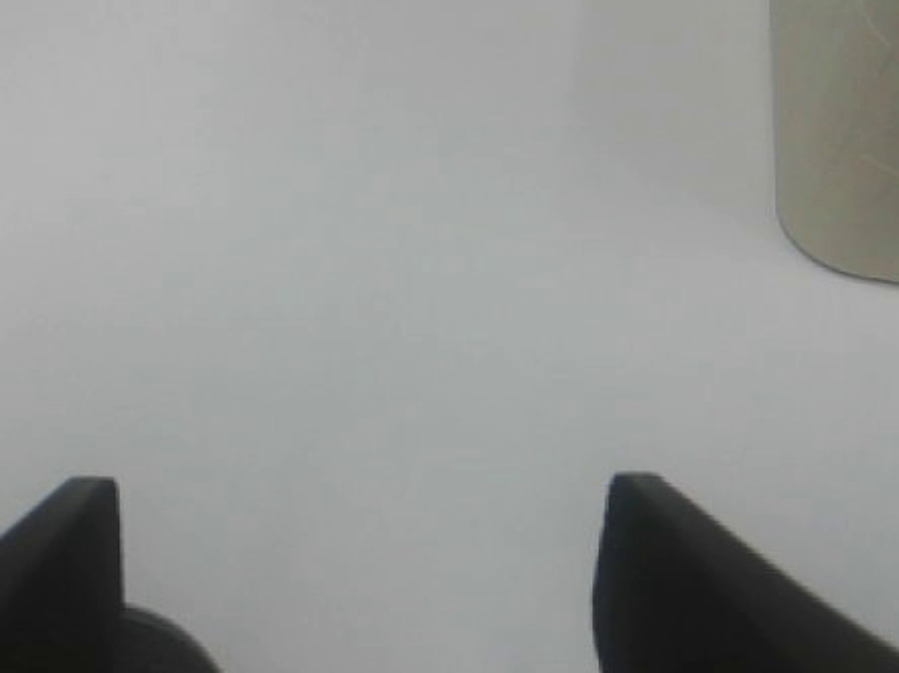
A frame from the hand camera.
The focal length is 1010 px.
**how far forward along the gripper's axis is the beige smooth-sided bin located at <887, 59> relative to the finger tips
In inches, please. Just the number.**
8.1

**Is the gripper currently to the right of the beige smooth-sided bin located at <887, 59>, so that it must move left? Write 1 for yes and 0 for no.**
0

